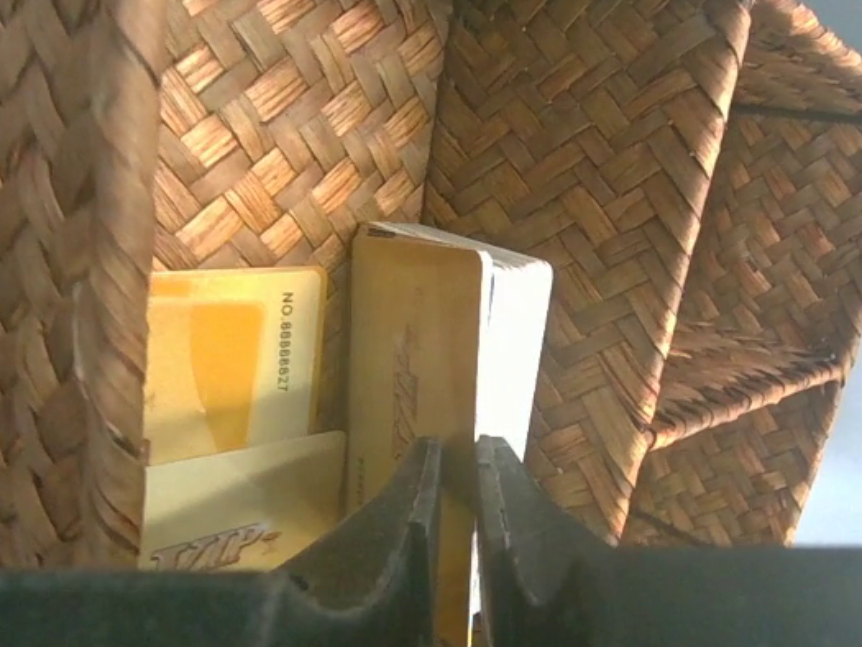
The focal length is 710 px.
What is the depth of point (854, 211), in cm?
24.8
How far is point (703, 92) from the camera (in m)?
0.13
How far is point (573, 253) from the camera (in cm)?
15.2
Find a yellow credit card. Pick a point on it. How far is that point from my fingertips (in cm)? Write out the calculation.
Where the fingertips would meet: at (431, 445), depth ≈ 14.9 cm
Yellow credit card: at (233, 319), depth ≈ 14.8 cm
Forward = object depth − fingertip depth = 14.8 − 14.9 = -0.1 cm
Right of the fingertips ≈ -4.1 cm
Down from the fingertips ≈ -2.6 cm
Total distance = √(forward² + right² + down²) = √((-0.1)² + (-4.1)² + (-2.6)²) = 4.9 cm
